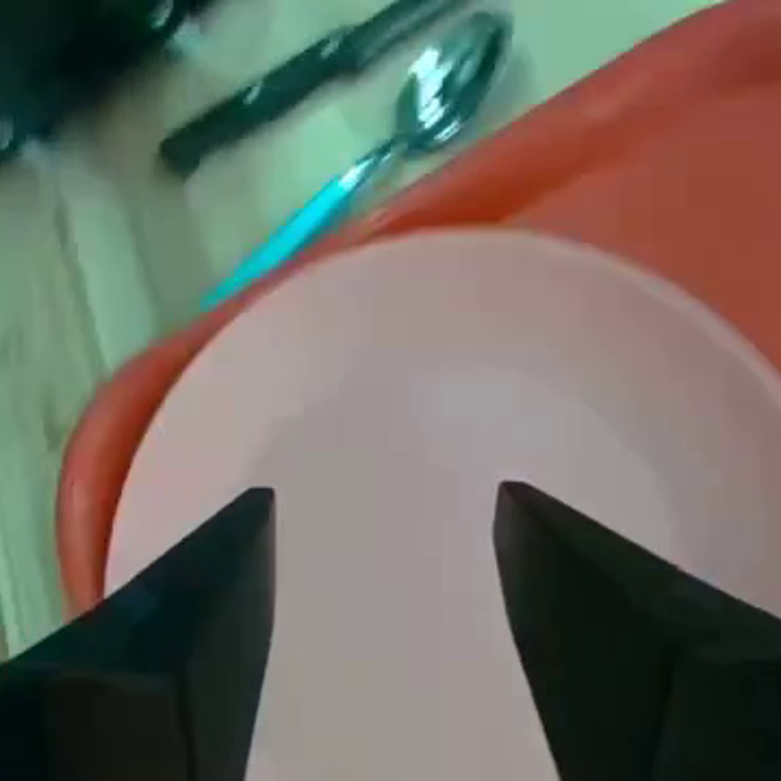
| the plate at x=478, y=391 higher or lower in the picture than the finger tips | Higher |
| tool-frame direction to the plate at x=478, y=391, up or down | Down |
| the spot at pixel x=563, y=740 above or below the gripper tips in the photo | Below |
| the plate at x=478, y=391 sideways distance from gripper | Right by 4.5 cm |
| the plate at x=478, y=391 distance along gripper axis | 13.7 cm |
